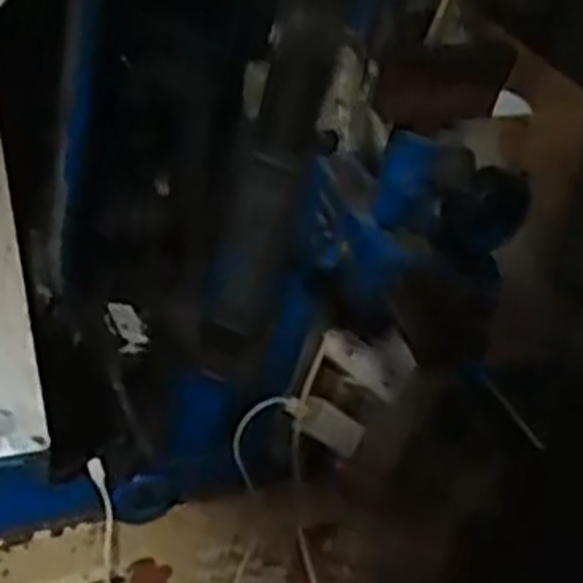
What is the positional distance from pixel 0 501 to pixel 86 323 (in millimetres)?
203

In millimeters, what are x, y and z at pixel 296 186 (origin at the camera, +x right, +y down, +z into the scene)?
(4, -89, 853)

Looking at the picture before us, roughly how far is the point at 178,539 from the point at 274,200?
32.0 cm

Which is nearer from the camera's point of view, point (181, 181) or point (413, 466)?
point (413, 466)

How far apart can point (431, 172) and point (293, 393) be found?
13.66 inches

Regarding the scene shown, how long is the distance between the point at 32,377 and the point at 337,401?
0.948 feet

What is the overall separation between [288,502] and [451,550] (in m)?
0.213

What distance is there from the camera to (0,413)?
789 millimetres

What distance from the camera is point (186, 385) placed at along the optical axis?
954 millimetres

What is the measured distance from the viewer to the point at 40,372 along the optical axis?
0.819 m

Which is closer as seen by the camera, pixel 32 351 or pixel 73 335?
pixel 32 351

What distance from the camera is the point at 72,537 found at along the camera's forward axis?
0.856 meters

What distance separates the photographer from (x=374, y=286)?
2.286ft

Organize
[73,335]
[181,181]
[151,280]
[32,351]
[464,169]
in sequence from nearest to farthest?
[464,169]
[32,351]
[73,335]
[181,181]
[151,280]

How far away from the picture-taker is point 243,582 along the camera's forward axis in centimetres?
101.5

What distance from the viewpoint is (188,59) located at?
1016 mm

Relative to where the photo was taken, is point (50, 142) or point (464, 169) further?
point (50, 142)

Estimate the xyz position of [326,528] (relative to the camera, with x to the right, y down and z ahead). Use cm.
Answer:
(3.4, 23.5, 101.9)

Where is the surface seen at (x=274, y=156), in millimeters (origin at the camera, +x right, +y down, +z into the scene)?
(-14, -110, 815)

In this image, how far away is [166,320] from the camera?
39.40 inches

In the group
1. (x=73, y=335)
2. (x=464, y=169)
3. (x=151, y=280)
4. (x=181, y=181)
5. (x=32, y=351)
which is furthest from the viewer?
(x=151, y=280)

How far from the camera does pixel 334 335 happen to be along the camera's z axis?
0.924m

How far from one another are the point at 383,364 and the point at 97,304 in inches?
11.15
